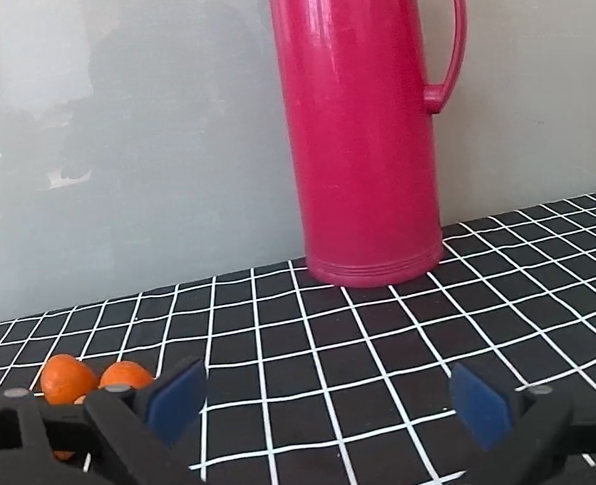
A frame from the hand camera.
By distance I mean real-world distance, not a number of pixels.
Going straight from the point at (398, 376) to the point at (57, 225) covers 0.394 metres.
Of the pair the point at (472, 46) and the point at (402, 103), the one farther out is the point at (472, 46).
The actual distance between the point at (472, 46) and the point at (402, 103) is close to 0.187 metres.
The point at (13, 378) appears at a camera distance of 0.339 metres.
Along the camera's viewing axis, the point at (57, 225) is 0.470 metres out.
A straight line from the point at (13, 378) to the point at (97, 361) would be 0.086 metres long.
